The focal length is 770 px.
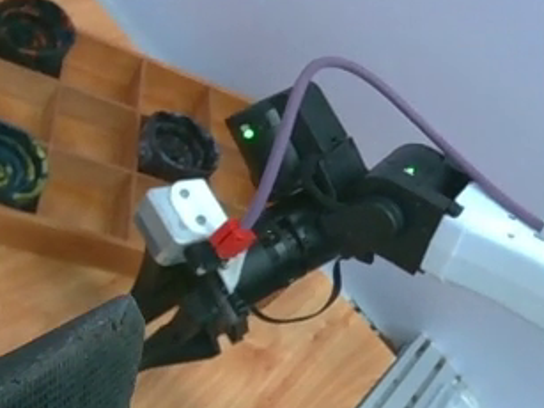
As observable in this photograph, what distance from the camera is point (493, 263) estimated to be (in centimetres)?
47.0

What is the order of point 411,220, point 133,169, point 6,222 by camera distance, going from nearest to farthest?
point 411,220, point 6,222, point 133,169

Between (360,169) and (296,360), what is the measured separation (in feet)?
1.120

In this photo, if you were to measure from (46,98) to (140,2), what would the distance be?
0.278 meters

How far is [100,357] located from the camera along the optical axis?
12.9 centimetres

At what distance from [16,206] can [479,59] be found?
1.551 feet

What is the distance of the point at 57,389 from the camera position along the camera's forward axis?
11.2cm

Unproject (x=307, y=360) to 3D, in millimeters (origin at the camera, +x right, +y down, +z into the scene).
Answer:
(40, 170, 829)

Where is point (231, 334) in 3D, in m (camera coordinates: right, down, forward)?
(-0.027, 0.093, 0.556)

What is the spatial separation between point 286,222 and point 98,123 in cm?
34.7

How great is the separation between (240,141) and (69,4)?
0.497 m

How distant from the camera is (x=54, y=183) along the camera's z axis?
2.492 ft

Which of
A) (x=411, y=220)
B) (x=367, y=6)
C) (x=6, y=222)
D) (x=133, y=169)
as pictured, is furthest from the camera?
(x=367, y=6)

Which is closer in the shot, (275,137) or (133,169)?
(275,137)

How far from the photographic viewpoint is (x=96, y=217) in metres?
0.769

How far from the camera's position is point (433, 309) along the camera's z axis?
944 millimetres

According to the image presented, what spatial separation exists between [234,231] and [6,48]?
41.8cm

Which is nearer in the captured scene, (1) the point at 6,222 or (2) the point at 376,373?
(1) the point at 6,222

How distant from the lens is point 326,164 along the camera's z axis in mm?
515

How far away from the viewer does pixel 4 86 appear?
0.771m

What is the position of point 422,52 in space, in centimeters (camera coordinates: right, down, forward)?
(16.5, -16.5, 82.2)

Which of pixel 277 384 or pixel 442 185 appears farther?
pixel 277 384

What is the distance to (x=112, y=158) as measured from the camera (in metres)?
0.812
